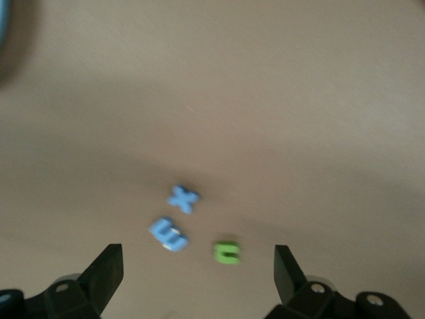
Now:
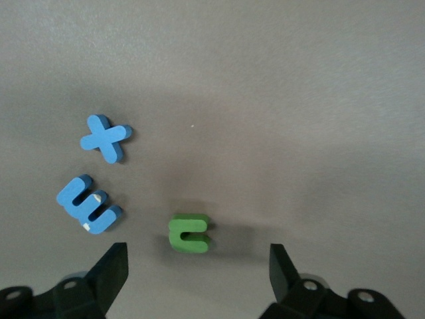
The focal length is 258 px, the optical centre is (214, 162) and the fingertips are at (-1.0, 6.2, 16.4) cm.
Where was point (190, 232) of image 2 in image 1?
[228, 252]
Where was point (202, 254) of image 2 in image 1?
[233, 264]
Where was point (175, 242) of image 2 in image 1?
[219, 258]
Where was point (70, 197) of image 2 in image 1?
[156, 229]
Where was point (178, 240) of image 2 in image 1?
[221, 257]
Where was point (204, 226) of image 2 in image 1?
[237, 249]
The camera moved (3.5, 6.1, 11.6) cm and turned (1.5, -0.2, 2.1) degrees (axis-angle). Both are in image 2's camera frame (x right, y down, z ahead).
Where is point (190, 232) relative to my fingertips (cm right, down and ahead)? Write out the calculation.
In image 1: (228, 252)
Lens distortion: small
With the camera's turn undone = (228, 252) rotated by (-1.5, 0.2, -2.1) degrees = (232, 259)
Parallax in x = 232 − 190 = 42 px
Pixels from centre = 232 − 214 = 18 px
Depth = (focal length × move right − pixels from centre × move ahead) / parallax = (258 × 3.5 − 18 × 11.6) / 42 = (903 − 208.8) / 42 = 694.2 / 42 = 16.5 cm
Right of the camera = (x − centre x) × depth / focal length = (190 − 214) × 16.5 / 258 = -1.5 cm
Down from the camera = (y − centre y) × depth / focal length = (232 − 162) × 16.5 / 258 = 4.5 cm
From the fingertips = (right, down, depth) − fingertips = (-1.5, 4.5, 16.5) − (-1.0, 6.2, 16.4) = (-0.5, -1.7, 0.1) cm
Between the fingers? maybe
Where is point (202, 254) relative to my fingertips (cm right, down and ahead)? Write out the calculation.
In image 1: (233, 264)
Lens distortion: small
With the camera's turn undone = (233, 264) rotated by (-1.5, 0.2, -2.1) degrees = (238, 271)
Parallax in x = 238 − 202 = 36 px
Pixels from centre = 238 − 214 = 24 px
Depth = (focal length × move right − pixels from centre × move ahead) / parallax = (258 × 3.5 − 24 × 11.6) / 36 = (903 − 278.4) / 36 = 624.6 / 36 = 17.4 cm
Right of the camera = (x − centre x) × depth / focal length = (202 − 214) × 17.4 / 258 = -0.8 cm
Down from the camera = (y − centre y) × depth / focal length = (254 − 162) × 17.4 / 258 = 6.2 cm
From the fingertips = (right, down, depth) − fingertips = (-0.8, 6.2, 17.4) − (-1.0, 6.2, 16.4) = (0.2, 0.0, 1.0) cm
Between the fingers? maybe
